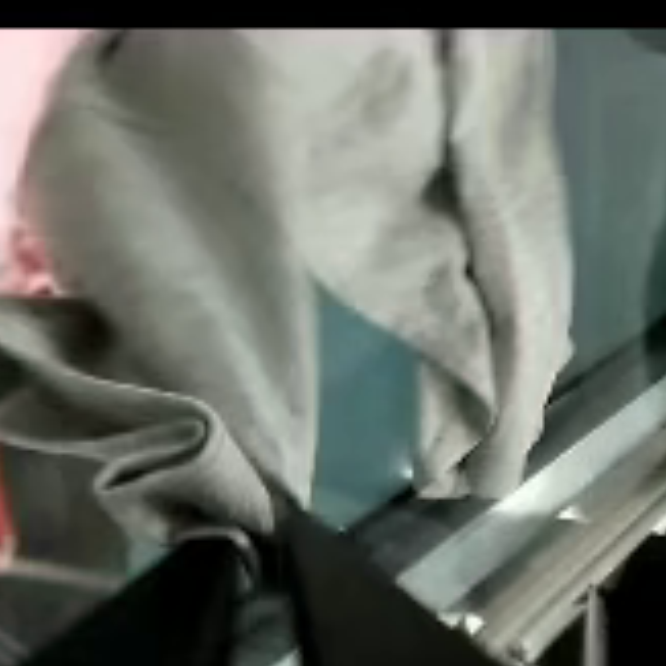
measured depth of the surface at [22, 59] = 0.301 metres
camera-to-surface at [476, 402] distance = 0.528 metres
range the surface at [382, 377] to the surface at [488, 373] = 0.062 metres
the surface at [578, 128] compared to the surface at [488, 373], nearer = The surface at [488, 373]
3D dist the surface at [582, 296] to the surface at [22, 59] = 0.444 metres
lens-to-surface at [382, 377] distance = 0.491 metres
